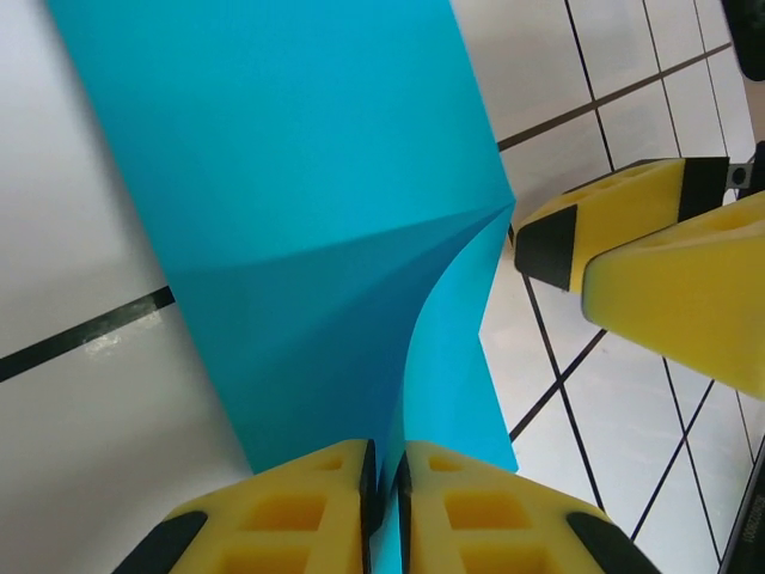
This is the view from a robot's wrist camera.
Depth-wise, along the approach, the thin cyan-blue paper sheet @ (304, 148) lies in front of the fingers by 0.045 m.
To point right at the thin cyan-blue paper sheet, I need to shift 0.020 m left and 0.053 m up.
